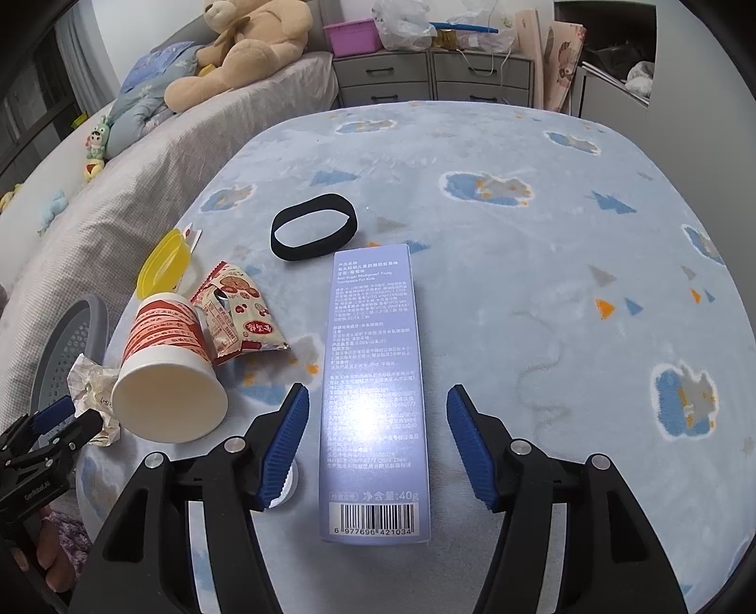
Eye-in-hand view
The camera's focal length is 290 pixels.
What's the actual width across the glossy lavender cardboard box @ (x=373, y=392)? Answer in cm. roughly 4.3 centimeters
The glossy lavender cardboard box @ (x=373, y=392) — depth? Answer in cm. Close to 11.9 centimeters.
